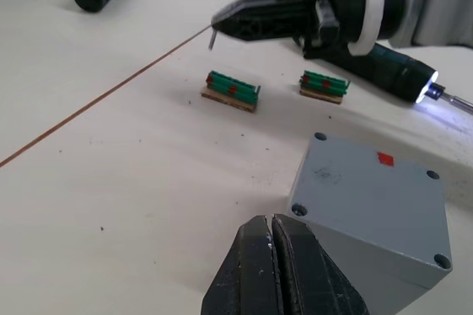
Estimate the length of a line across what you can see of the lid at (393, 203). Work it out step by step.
Physical size ≈ 7.7 cm
Edges: (300, 170), (446, 222)
Size in pixels = √((446 − 300)² + (222 − 170)²) = 155 px
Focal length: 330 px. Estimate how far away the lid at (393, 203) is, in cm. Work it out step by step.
Depth = focal length × physical size ÷ size in pixels = 330 × 7.7 ÷ 155 = 16.4 cm
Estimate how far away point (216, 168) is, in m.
0.248
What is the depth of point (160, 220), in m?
0.209
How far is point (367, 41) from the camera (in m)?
0.234
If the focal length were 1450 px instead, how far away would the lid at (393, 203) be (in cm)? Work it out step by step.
Depth = focal length × physical size ÷ size in pixels = 1450 × 7.7 ÷ 155 = 72.0 cm
